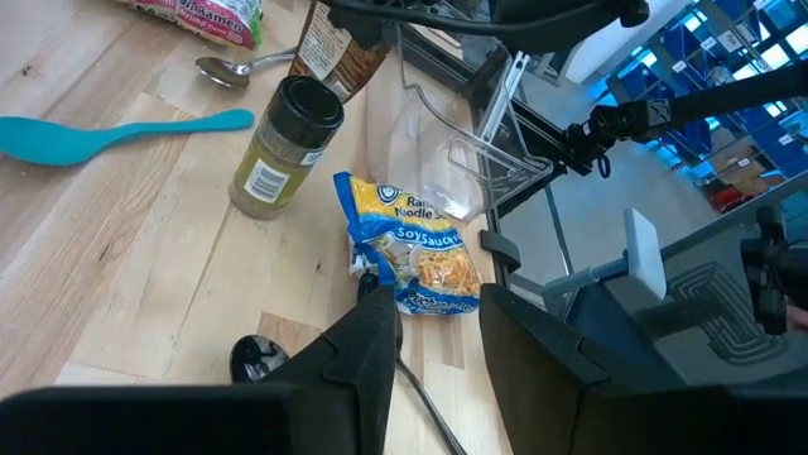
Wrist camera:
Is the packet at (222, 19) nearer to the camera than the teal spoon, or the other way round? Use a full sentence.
From the camera's viewpoint, the closer of the teal spoon and the packet at (222, 19) is the teal spoon.
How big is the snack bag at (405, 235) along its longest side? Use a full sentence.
Based on the photo, the length of the snack bag at (405, 235) is estimated at 138 millimeters.
